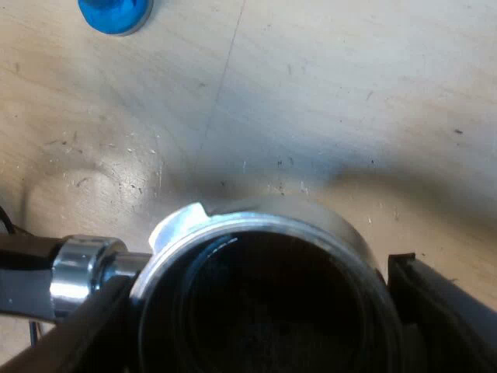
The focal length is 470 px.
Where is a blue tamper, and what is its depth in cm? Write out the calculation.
Position in the image: (115, 14)
Opposite edges: (84, 17), (148, 17)
Size in pixels = 148 - 84 = 64 px
Actual size ≈ 4.2 cm
Depth = focal length · actual size / size in pixels = 470 · 4.2 / 64 = 30.8 cm
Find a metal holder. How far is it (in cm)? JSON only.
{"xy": [256, 225], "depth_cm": 9.7}
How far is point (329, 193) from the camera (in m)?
0.291
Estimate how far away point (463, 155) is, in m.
0.269
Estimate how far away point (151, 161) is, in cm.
32.3
